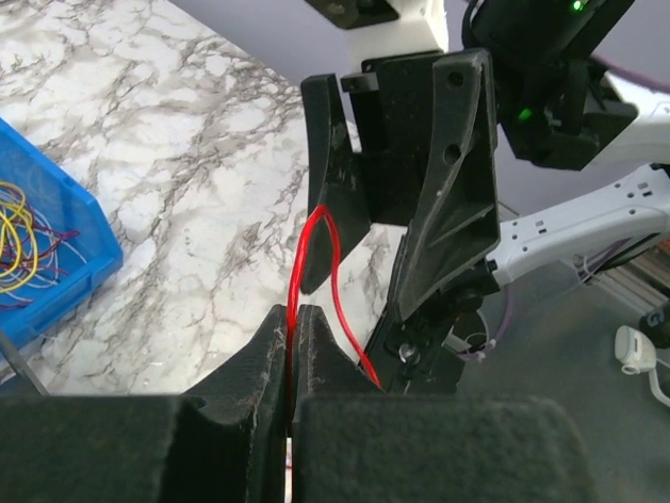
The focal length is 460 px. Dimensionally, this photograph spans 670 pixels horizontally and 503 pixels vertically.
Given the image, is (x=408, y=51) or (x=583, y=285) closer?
(x=408, y=51)

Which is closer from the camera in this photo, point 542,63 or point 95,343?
point 542,63

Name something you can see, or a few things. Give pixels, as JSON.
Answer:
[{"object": "red wire", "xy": [291, 303]}]

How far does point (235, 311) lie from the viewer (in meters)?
0.553

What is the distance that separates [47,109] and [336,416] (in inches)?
28.04

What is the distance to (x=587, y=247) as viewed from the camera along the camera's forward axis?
51.5cm

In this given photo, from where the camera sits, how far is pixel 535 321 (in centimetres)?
73.6

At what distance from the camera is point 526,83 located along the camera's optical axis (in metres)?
0.299

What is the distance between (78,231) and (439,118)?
0.412m

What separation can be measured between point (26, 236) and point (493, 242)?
48.6 cm

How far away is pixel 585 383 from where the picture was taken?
70.7 cm

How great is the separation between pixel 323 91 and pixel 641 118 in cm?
24.6

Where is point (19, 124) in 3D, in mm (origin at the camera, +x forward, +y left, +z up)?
(572, 403, 162)

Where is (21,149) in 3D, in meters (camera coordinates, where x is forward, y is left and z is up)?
(0.438, 0.306, 0.099)

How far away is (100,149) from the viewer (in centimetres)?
59.8

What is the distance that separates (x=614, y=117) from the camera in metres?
0.327

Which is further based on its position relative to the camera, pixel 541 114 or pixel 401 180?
pixel 541 114

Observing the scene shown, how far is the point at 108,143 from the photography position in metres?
0.608
